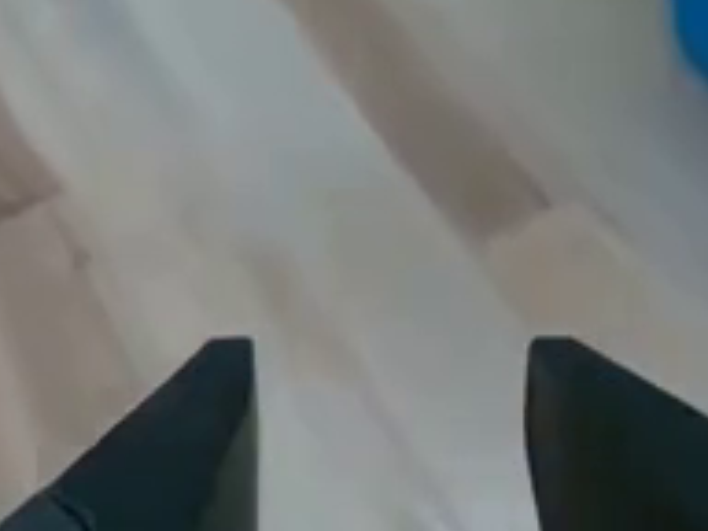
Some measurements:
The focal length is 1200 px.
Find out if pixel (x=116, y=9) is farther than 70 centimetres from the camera nope
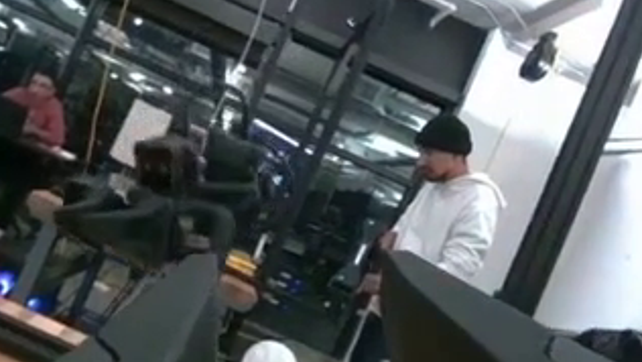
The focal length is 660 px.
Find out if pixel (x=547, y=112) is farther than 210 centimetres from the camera yep
